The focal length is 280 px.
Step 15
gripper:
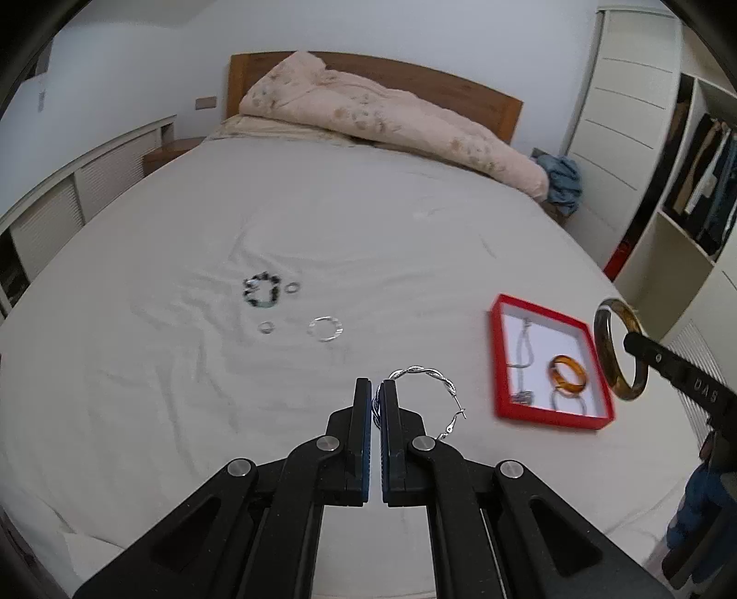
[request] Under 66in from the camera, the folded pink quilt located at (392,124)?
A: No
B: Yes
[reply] B
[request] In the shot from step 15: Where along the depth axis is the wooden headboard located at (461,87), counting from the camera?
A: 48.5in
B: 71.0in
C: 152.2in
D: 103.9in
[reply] A
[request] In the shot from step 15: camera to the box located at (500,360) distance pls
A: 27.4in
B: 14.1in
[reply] B
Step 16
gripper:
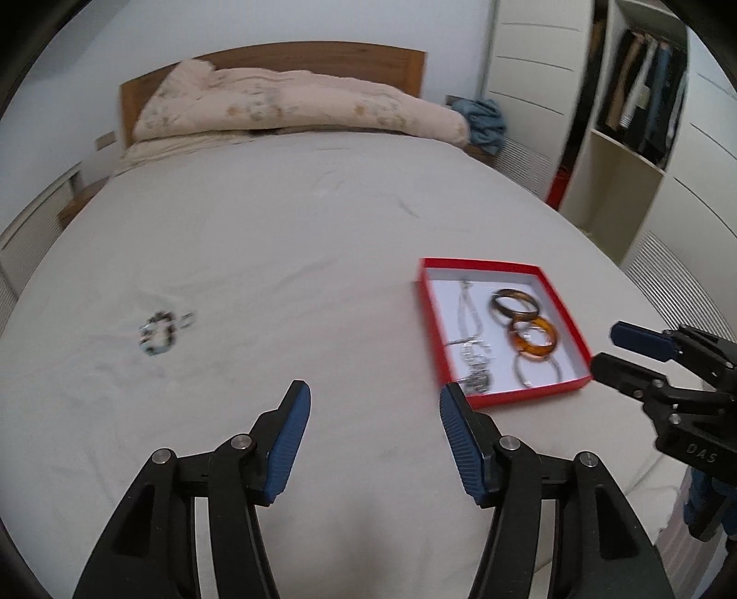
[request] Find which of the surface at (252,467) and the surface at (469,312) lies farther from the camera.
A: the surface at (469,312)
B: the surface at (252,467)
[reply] A
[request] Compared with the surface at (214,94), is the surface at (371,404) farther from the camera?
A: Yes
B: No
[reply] B
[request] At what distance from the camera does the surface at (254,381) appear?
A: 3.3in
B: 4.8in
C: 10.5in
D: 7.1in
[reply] C
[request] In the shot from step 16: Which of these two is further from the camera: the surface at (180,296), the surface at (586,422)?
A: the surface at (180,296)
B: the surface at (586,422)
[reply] A
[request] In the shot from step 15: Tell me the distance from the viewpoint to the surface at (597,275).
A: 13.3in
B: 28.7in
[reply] B
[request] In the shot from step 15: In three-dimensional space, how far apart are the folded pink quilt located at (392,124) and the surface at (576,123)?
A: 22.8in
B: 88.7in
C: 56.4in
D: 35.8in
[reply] C
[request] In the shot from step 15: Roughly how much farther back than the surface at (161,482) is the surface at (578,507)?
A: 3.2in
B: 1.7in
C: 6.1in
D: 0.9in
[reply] B
